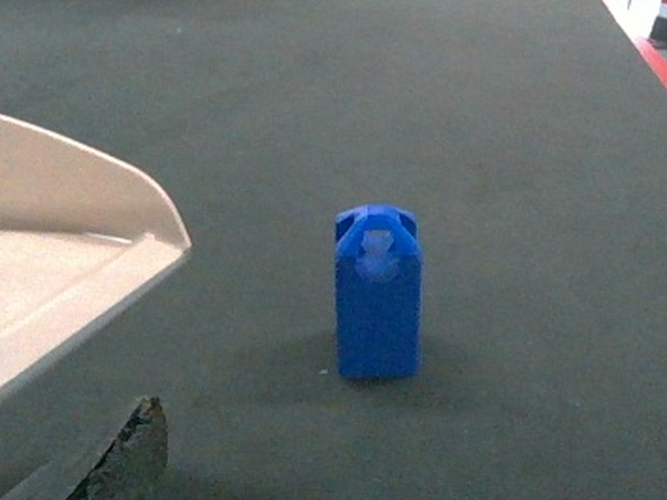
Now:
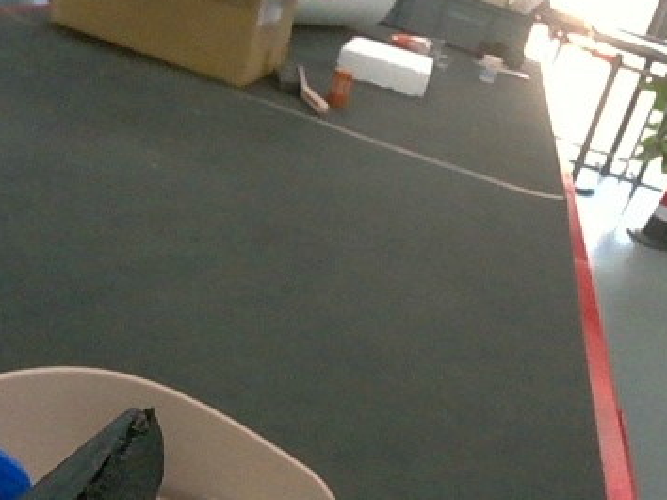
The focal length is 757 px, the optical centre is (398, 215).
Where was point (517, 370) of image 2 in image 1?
[601, 105]
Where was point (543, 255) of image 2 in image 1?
[584, 20]
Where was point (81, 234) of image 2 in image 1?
[137, 90]
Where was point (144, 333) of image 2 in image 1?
[236, 146]
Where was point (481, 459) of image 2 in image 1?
[600, 172]
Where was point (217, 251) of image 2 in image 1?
[272, 77]
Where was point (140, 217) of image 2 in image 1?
[186, 68]
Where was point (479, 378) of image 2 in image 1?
[568, 117]
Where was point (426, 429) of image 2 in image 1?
[538, 161]
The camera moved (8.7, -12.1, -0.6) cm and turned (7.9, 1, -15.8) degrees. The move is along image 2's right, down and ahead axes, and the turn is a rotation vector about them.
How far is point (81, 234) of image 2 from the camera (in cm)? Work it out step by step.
Same point in image 1: (137, 90)
Lens distortion: small
Corrected for the turn = (137, 90) rotated by (-7.9, -1, 15.8) degrees = (157, 127)
Disparity in y = 127 - 234 = -107 px
Pixels from centre = 127 - 215 = -88 px
Depth = (focal length * move down - pixels from centre * move ahead) / disparity = (757 * (-12.1) - (-88) * (-0.6)) / (-107) = (-9159.7 - 52.8) / (-107) = -9212.5 / (-107) = 86.1 cm
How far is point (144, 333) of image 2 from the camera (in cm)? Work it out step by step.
Same point in image 1: (236, 146)
Lens distortion: small
Corrected for the turn = (236, 146) rotated by (-7.9, -1, 15.8) degrees = (234, 206)
Disparity in y = 206 - 333 = -127 px
Pixels from centre = 206 - 215 = -9 px
Depth = (focal length * move down - pixels from centre * move ahead) / disparity = (757 * (-12.1) - (-9) * (-0.6)) / (-127) = (-9159.7 - 5.4) / (-127) = -9165.1 / (-127) = 72.2 cm
